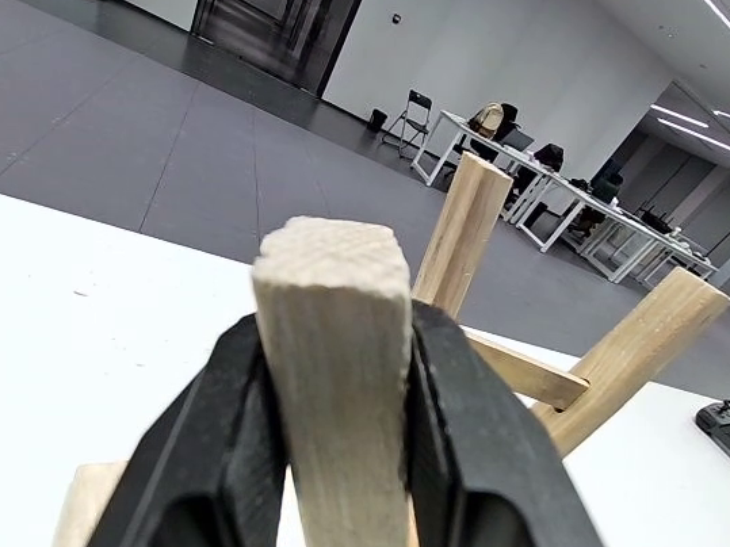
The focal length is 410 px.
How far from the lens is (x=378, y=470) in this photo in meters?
0.075

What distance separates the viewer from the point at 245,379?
63 mm

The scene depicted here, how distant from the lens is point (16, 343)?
25.8cm

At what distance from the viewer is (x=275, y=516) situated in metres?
0.069

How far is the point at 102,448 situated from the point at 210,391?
227mm

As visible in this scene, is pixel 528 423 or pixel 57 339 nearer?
pixel 528 423

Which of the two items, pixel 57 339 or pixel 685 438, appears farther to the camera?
pixel 685 438

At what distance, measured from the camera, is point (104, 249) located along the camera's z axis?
35.9 cm

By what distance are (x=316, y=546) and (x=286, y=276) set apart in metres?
0.065

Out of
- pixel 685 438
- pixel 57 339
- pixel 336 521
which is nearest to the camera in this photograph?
pixel 336 521

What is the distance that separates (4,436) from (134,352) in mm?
88

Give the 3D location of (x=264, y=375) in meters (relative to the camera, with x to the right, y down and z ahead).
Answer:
(-0.017, 0.017, 0.067)

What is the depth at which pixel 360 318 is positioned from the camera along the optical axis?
6.3 centimetres

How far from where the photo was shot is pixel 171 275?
371mm

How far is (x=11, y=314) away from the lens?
27.1cm

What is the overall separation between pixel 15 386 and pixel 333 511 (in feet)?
0.820

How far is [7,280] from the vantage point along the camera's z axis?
29.1cm

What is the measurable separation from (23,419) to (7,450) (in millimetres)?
20

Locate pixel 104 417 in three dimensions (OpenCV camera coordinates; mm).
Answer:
(-157, 87, 244)

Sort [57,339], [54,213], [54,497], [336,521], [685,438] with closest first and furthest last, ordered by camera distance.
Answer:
1. [336,521]
2. [54,497]
3. [57,339]
4. [54,213]
5. [685,438]

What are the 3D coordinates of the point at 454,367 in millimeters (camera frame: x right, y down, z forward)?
(14, 15, 64)

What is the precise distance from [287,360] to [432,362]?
0.023 m

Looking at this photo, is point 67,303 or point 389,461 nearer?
point 389,461
